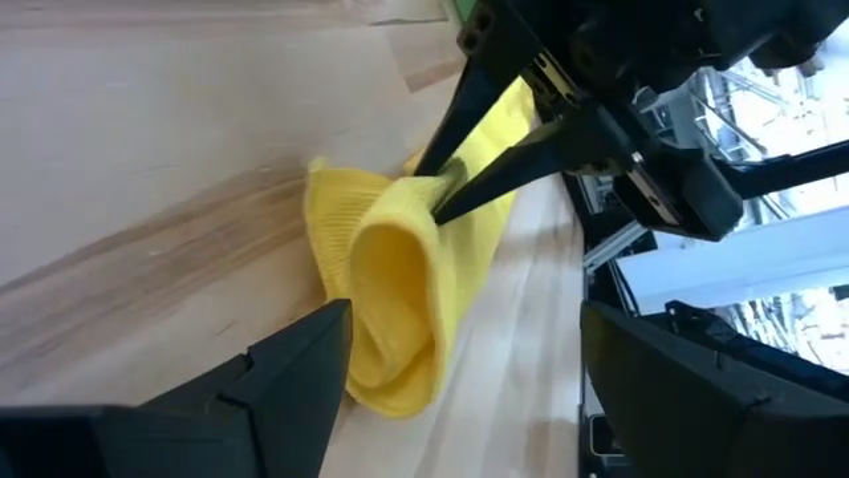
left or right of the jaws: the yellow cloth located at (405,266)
Left
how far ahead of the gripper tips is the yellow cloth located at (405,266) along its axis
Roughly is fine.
3 cm
